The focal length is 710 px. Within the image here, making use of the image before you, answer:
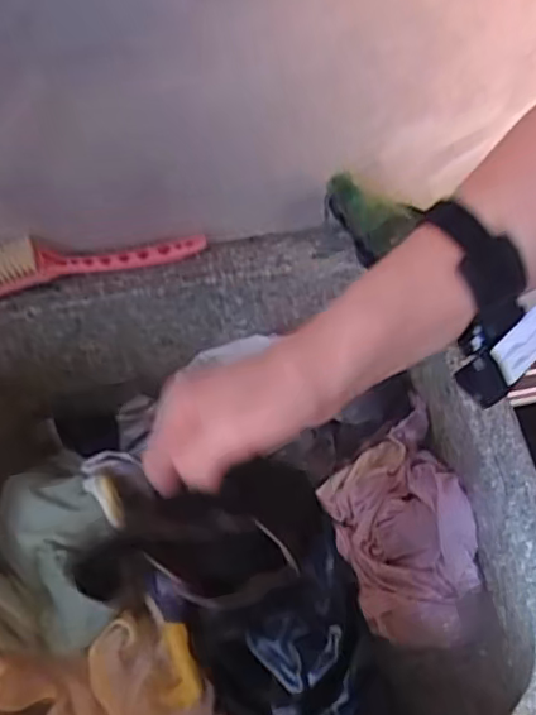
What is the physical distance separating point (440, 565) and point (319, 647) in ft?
0.709

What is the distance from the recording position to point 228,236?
744 mm

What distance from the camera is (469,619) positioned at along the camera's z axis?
0.602 meters

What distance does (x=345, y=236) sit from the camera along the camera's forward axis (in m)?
0.732

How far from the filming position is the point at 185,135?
0.674m

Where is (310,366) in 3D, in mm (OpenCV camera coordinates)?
(23, 8, 376)

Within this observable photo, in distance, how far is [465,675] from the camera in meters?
0.568

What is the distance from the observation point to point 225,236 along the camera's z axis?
744 millimetres

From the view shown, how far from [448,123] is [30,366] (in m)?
0.456

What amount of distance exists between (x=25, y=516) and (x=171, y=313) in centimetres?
23.7

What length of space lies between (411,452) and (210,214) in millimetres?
289

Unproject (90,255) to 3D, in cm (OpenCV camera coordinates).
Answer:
(-15.2, -7.6, 72.8)

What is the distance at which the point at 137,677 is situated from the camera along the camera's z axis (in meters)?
0.613

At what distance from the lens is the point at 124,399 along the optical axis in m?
0.816

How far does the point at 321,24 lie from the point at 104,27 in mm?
154

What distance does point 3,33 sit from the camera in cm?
59.7

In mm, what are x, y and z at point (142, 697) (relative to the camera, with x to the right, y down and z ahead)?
(-115, 302, 600)
